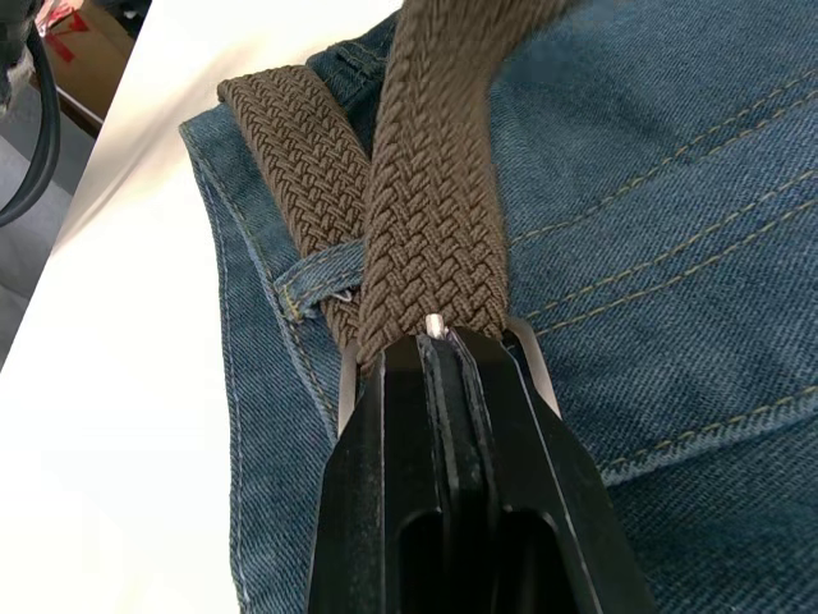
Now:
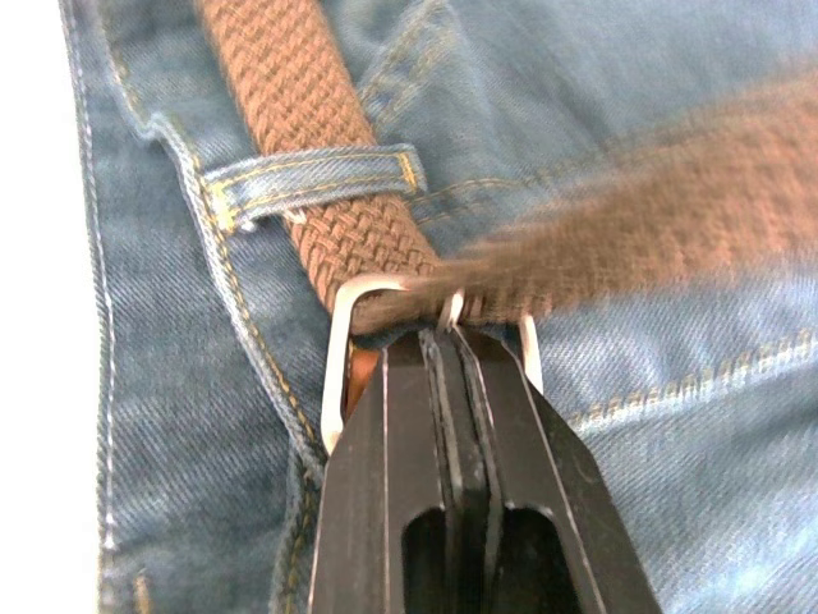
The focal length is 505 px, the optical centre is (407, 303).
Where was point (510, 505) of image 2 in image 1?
on the gripper
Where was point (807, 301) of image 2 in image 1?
out of view
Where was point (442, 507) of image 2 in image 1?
on the gripper
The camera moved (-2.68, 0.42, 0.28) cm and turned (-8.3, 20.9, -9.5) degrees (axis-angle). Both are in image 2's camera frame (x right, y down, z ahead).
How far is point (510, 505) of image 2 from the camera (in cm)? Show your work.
In image 1: it moves with the camera, so can't triangulate
Estimated depth ≈ 5.6 cm
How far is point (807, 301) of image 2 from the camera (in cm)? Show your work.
In image 1: out of view, so can't triangulate
Estimated depth ≈ 11.2 cm
